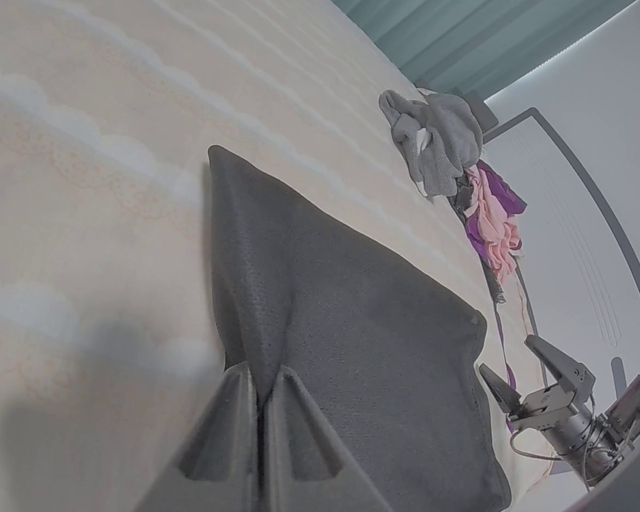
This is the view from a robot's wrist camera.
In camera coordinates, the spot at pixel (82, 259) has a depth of 8 cm.
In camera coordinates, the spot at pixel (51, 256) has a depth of 7 cm.
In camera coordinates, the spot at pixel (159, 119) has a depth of 12 cm.
